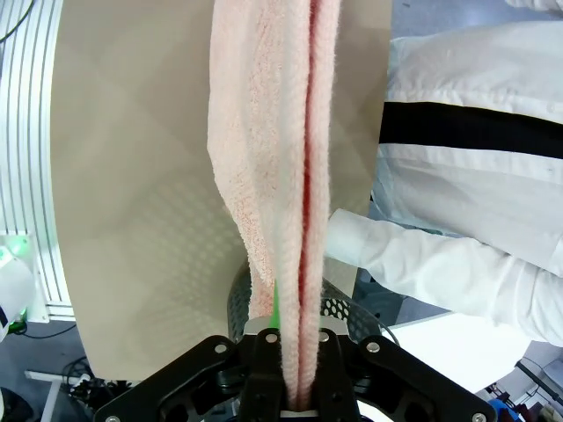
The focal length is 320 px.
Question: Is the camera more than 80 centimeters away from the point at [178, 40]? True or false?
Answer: false

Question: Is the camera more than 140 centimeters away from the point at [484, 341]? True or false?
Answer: false

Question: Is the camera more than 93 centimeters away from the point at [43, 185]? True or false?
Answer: false

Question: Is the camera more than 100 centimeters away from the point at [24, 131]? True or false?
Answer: false

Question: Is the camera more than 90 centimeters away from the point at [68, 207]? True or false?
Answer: false

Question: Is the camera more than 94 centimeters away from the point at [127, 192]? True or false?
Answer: false

